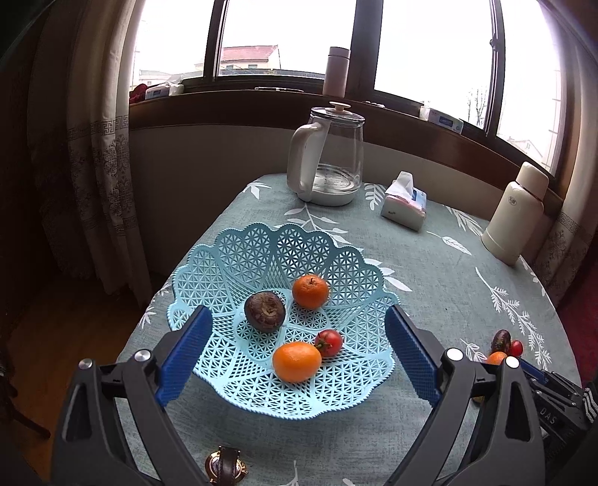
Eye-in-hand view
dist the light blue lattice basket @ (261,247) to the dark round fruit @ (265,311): 8.9 centimeters
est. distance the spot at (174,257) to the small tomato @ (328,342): 96.6 centimeters
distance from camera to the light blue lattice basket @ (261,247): 27.4 centimeters
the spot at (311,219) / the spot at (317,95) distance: 40.4 centimeters
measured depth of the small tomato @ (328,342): 19.7 centimeters
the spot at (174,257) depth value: 95.7 centimeters
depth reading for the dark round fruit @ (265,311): 21.0 centimeters
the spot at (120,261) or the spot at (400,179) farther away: the spot at (120,261)
